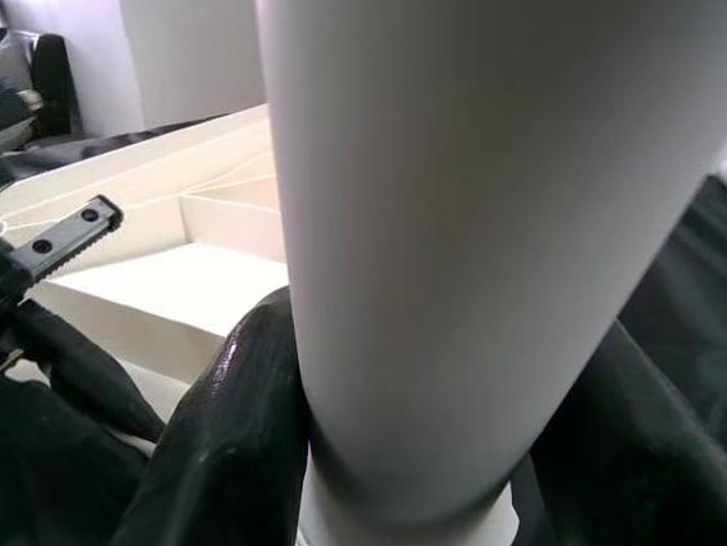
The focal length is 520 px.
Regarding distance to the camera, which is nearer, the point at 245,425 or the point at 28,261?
the point at 245,425

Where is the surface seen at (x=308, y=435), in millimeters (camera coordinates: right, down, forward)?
(-7, 22, 70)

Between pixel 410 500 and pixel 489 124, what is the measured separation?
48 millimetres

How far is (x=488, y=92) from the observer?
0.040 m

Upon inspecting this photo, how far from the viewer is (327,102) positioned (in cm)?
4.6

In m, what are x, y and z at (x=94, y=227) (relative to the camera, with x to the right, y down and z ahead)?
(-0.103, -0.018, 0.197)

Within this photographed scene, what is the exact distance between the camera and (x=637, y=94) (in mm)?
40

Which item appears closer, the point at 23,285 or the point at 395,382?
the point at 395,382

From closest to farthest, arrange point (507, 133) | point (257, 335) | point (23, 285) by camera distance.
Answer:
1. point (507, 133)
2. point (257, 335)
3. point (23, 285)

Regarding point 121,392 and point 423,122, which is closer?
point 423,122

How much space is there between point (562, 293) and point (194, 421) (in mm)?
43

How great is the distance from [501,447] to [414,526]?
0.70 inches

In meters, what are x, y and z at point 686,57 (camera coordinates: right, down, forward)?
(0.025, -0.016, 0.038)

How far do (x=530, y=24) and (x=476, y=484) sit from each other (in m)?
0.054

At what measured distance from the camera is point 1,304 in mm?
177

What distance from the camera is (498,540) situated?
0.081 meters

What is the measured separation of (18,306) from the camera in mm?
187

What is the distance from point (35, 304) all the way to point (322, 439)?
172 millimetres

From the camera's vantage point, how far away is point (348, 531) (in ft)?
0.242

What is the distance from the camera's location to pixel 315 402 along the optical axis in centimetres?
6.5

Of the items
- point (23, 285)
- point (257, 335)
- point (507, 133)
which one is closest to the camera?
point (507, 133)

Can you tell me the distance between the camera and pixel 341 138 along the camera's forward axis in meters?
0.048
